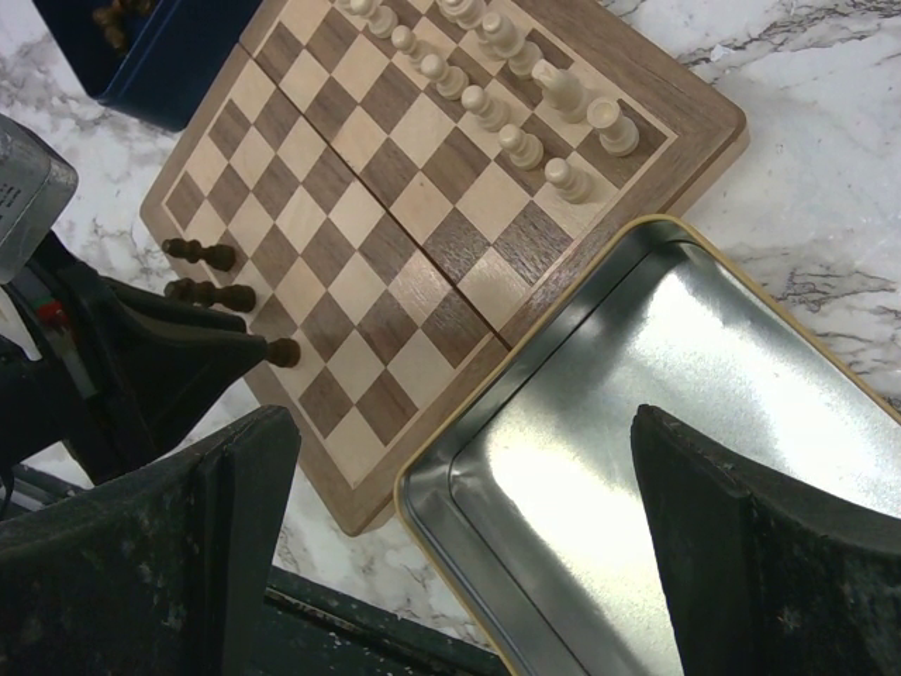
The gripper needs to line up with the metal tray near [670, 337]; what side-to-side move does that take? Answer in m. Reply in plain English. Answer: The lateral move that lines the hand up with the metal tray near [670, 337] is 0.093 meters right.
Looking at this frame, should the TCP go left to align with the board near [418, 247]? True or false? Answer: True
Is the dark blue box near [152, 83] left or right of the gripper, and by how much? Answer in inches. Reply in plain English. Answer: Lining my fingers up with the dark blue box near [152, 83] takes a sideways move of 8.6 inches left.
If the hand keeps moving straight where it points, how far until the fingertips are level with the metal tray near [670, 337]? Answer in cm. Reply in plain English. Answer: The approach depth from the fingertips to the metal tray near [670, 337] is about 10.1 centimeters.
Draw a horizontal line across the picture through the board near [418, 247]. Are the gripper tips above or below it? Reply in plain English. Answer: The gripper tips appear below the board near [418, 247] in the picture.
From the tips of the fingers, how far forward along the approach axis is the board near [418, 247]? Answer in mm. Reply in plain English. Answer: The forward offset of the board near [418, 247] from the gripper's fingertips along the gripper's axis is 164 millimeters.
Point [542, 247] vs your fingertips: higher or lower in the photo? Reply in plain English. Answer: In the photo, point [542, 247] appears higher than the fingertips.
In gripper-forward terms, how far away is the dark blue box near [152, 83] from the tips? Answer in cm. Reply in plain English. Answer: The axial distance from the jaws to the dark blue box near [152, 83] is 31.9 centimeters.
